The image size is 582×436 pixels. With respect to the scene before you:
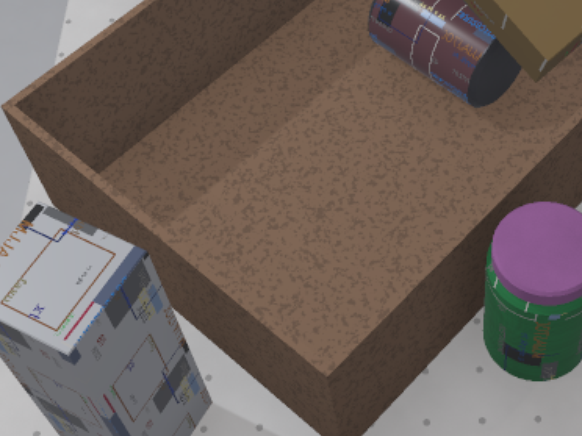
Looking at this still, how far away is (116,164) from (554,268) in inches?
14.71

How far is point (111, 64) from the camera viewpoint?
821 mm

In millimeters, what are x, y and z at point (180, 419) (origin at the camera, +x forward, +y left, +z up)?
(735, 69, -128)

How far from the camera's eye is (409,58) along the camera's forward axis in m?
0.867

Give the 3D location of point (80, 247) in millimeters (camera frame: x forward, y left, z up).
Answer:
(613, 109, -15)

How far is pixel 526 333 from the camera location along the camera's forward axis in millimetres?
691

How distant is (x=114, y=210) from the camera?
2.426 ft

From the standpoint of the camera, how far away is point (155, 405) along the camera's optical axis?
2.276 feet

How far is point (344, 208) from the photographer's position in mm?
840

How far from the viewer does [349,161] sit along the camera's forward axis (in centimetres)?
86.2

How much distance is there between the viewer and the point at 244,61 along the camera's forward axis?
0.928 meters

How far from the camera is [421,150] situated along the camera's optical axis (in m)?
0.860

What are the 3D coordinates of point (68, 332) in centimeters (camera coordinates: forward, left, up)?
(58.6, 11.0, -5.7)
